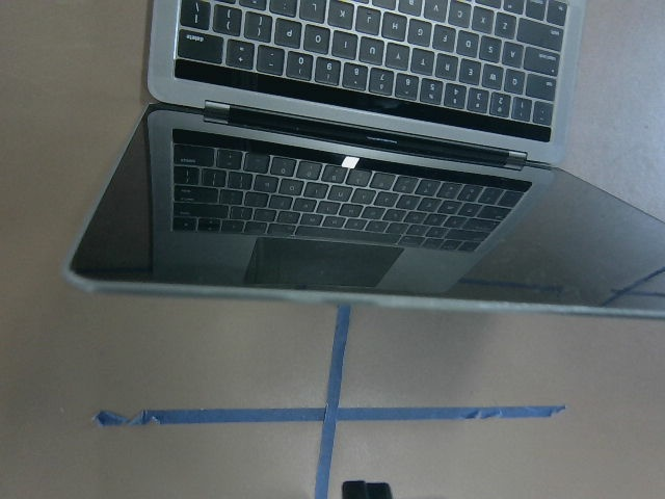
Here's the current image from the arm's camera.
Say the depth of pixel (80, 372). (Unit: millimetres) around 306 millimeters
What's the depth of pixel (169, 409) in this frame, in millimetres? around 325 millimeters
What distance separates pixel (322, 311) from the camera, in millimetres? around 347 millimeters
